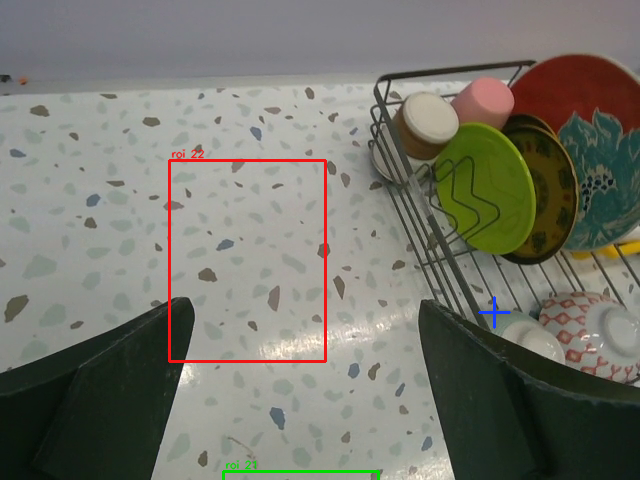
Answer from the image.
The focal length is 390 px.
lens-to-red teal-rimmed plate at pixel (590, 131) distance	405 millimetres
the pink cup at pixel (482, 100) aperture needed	63 millimetres
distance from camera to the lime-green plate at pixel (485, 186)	431 millimetres
